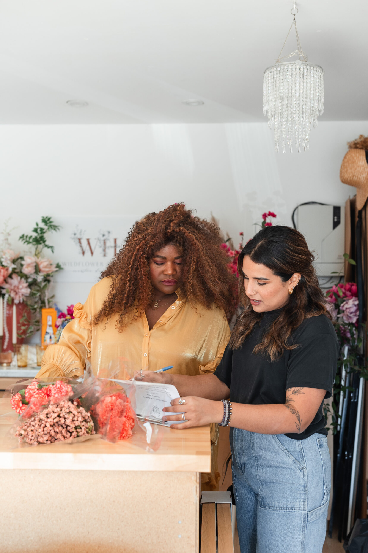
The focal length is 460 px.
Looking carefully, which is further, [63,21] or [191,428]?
[63,21]

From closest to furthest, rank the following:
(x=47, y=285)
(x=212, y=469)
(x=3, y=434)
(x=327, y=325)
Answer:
(x=3, y=434) → (x=327, y=325) → (x=212, y=469) → (x=47, y=285)

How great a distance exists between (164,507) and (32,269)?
2.49 metres

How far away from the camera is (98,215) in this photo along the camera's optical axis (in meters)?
3.48

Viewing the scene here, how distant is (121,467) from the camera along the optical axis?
1.06 metres

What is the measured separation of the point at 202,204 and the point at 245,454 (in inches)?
87.7

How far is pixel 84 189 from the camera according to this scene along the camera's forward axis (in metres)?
3.49

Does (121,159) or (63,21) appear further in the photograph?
(121,159)

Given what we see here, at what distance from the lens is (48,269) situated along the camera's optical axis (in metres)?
3.32

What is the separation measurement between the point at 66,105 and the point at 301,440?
260 cm

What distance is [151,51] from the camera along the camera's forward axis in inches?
92.0

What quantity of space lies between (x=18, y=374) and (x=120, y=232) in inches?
48.4

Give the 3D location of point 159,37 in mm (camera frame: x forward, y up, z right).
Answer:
(2191, 1130, -117)

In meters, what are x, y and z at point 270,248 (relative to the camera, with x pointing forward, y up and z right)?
(1.45, 0.09, 0.27)

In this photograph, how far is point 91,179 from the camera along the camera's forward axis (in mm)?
3482

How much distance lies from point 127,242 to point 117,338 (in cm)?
41

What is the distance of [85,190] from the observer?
3.49m

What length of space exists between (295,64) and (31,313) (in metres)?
2.45

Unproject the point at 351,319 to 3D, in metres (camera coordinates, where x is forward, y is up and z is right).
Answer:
(2.91, -0.27, 1.05)

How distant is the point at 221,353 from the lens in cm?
192

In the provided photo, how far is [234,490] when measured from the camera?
1596 millimetres

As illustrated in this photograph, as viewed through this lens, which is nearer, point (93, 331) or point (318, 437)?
point (318, 437)

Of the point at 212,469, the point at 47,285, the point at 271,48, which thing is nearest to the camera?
the point at 212,469
